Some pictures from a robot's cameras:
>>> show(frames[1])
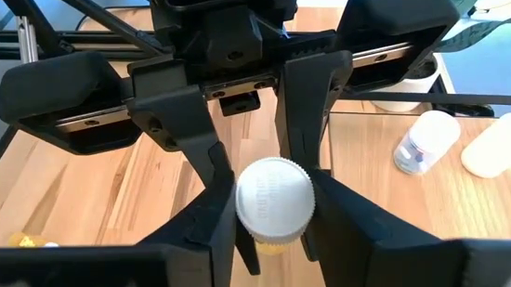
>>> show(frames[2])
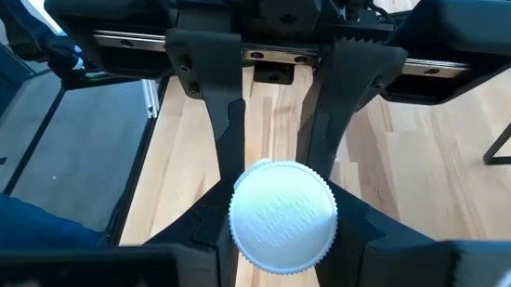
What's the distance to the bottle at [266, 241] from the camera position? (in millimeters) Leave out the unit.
70
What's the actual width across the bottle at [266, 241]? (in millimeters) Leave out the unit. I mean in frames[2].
26
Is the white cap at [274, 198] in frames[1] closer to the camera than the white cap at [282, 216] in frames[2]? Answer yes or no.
No.
